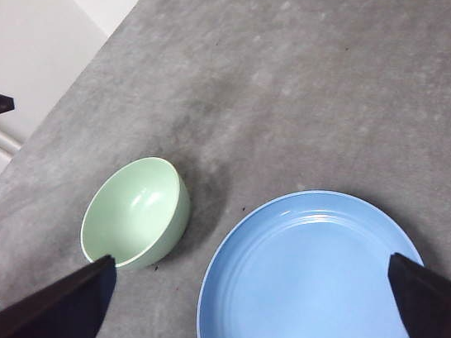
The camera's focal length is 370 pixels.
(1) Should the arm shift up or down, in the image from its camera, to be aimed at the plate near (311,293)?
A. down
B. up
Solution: A. down
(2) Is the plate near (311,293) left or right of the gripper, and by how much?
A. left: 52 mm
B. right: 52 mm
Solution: B. right: 52 mm
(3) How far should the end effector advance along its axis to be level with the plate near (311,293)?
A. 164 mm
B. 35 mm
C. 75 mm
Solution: A. 164 mm
